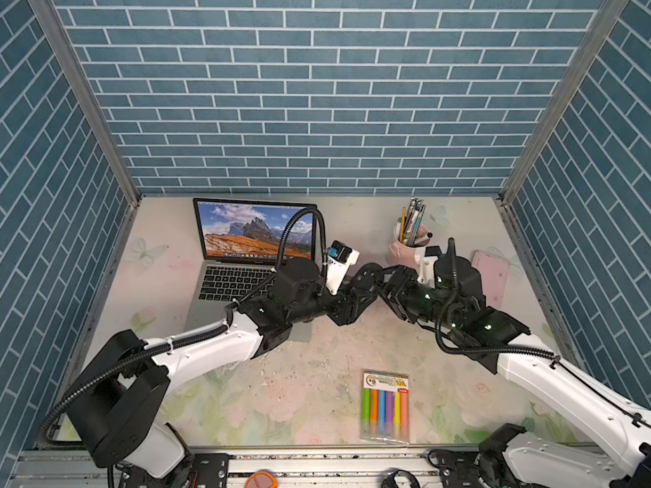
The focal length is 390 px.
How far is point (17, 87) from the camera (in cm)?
78.1
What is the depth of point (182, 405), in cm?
83.8
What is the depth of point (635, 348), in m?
0.795
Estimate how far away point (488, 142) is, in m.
1.130
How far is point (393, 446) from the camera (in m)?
0.792
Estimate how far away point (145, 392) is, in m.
0.429
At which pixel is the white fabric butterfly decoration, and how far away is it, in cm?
(139, 244), 111.6 cm
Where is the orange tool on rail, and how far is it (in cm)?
(262, 484), 71.3 cm
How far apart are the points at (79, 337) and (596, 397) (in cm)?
105.6
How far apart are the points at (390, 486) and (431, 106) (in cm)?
87.6
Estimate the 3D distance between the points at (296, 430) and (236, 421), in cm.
12.6
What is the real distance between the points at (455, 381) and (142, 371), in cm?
68.1
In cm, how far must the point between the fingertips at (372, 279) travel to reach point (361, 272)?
2.6
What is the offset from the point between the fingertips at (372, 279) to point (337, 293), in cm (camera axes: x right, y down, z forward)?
-7.8, 1.6, -8.1
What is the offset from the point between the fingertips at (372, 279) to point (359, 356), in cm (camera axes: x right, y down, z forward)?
-1.2, 19.3, 11.4
